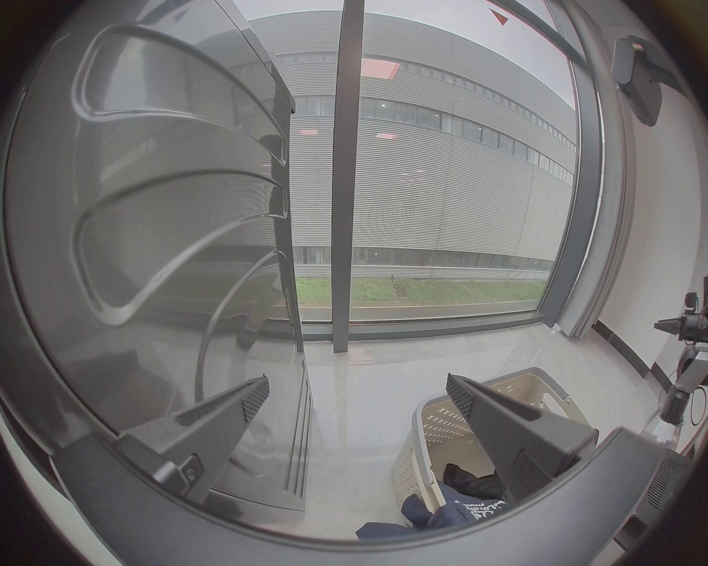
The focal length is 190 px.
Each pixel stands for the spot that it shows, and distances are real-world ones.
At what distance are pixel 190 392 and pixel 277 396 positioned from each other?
188 mm

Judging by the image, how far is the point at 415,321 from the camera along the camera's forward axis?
99.4 centimetres

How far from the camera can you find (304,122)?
1.788 feet

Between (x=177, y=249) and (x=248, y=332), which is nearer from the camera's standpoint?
(x=177, y=249)

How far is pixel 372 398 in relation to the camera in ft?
2.10

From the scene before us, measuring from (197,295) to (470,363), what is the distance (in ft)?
3.29

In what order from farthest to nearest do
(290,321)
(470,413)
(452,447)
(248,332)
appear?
(452,447) → (290,321) → (248,332) → (470,413)

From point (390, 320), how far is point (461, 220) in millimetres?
604

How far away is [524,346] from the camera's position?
839mm

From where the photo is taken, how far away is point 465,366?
761mm

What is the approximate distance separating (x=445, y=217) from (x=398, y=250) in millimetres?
259

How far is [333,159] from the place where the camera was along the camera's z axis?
1.686 feet

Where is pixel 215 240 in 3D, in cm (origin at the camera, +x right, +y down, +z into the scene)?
(-10.1, -3.1, 12.0)

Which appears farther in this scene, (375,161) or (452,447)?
(375,161)

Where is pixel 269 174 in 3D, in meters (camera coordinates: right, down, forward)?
(-0.106, -0.138, 0.213)

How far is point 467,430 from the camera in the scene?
17.00 inches

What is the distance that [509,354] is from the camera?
2.628 ft

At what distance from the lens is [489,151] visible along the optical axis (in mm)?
639

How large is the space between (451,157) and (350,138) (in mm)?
459

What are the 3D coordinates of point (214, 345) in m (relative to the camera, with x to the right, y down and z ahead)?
(-0.101, 0.046, 0.117)

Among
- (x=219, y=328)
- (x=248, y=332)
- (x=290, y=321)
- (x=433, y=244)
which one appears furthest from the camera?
(x=433, y=244)

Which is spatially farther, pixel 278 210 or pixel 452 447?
pixel 452 447

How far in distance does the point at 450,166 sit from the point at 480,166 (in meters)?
0.16
